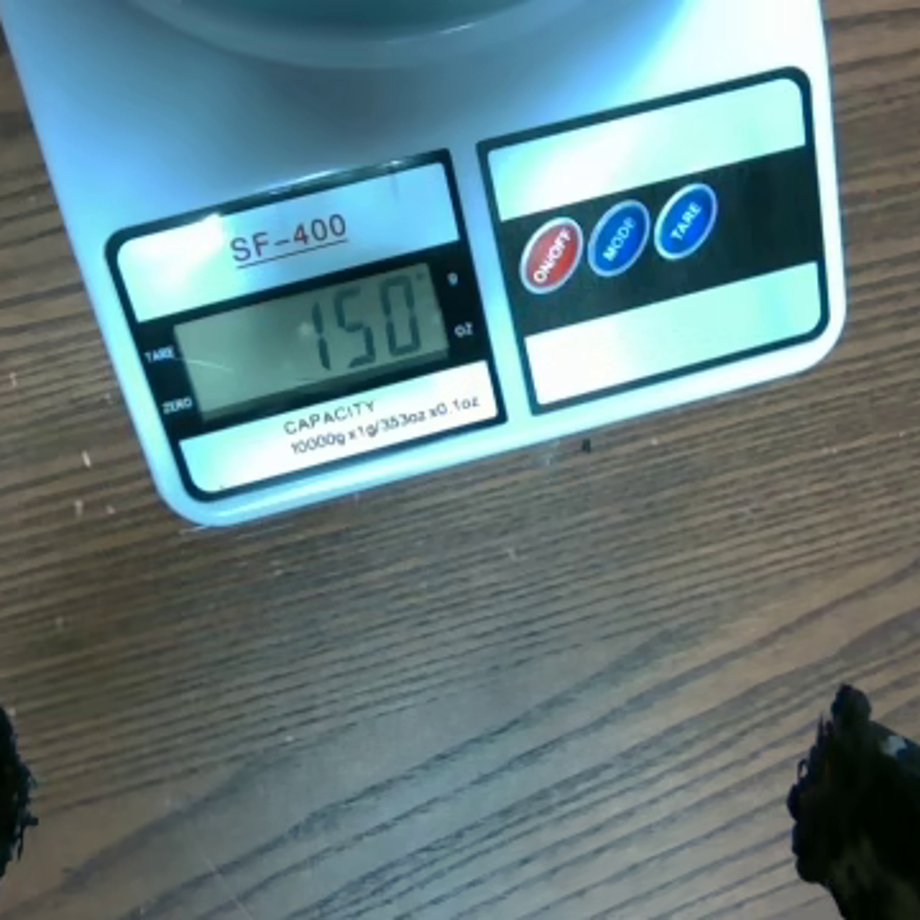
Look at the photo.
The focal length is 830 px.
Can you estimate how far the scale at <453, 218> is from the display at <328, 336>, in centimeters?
3.4 cm.
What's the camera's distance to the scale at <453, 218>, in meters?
0.162 m.
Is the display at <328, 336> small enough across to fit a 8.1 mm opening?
No.
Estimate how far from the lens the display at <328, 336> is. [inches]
6.5 in.
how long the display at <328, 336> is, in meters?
0.051 m.
